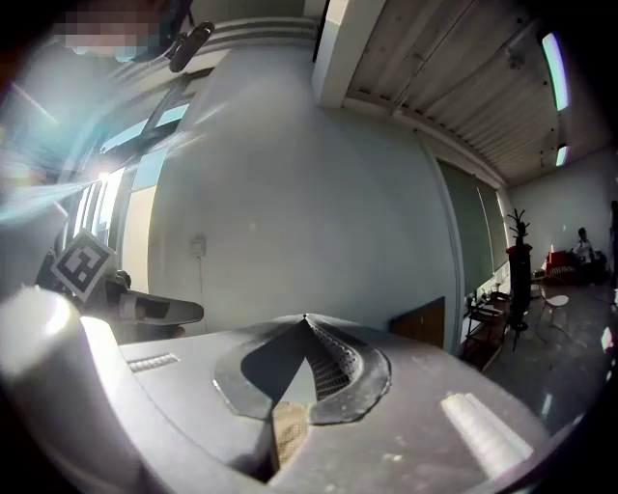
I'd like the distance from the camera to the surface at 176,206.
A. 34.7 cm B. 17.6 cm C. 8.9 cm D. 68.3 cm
D.
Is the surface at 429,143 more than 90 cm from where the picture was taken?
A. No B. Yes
B.
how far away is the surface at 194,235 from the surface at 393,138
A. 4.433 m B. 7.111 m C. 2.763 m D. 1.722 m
D.
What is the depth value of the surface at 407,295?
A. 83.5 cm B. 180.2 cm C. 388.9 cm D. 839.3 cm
A.
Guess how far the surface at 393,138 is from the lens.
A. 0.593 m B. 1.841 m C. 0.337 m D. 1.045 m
D.
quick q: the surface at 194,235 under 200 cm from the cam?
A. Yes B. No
A.
